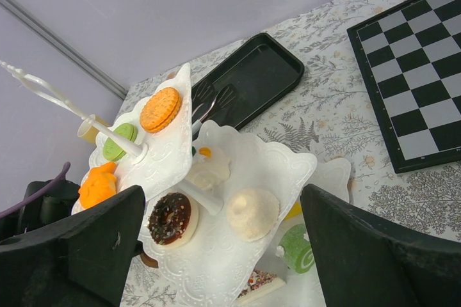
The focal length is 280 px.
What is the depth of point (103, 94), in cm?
102.1
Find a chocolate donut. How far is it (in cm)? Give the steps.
Pixel: (175, 215)
Edges: (169, 244), (177, 193)
Size in pixels = √((177 − 169)² + (244 − 193)²) = 52 px
True size ≈ 6.4 cm
Distance from the camera = focal length × true size ÷ size in pixels = 280 × 6.4 ÷ 52 = 34.5 cm
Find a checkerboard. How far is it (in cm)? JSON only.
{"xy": [422, 45], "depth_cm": 41.5}
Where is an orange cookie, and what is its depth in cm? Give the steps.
Pixel: (162, 107)
Edges: (143, 127), (178, 92)
Size in pixels = √((178 − 143)² + (127 − 92)²) = 49 px
True size ≈ 4.7 cm
Distance from the camera = focal length × true size ÷ size in pixels = 280 × 4.7 ÷ 49 = 26.9 cm
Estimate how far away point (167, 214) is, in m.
0.346
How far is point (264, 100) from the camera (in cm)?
58.0
